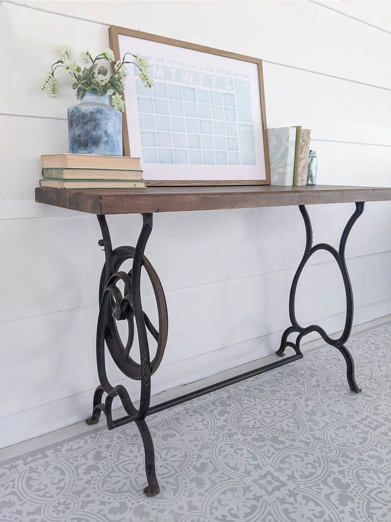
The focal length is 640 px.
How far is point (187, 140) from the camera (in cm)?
196.1
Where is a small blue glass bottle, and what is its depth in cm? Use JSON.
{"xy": [312, 168], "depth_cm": 208.3}
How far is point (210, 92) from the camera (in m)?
2.013
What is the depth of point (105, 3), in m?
1.811
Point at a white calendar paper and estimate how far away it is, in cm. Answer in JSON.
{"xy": [194, 115], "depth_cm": 198.0}
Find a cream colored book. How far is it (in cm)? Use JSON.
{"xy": [90, 185], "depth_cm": 155.9}
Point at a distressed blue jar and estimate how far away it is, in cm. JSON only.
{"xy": [95, 126], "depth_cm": 164.7}
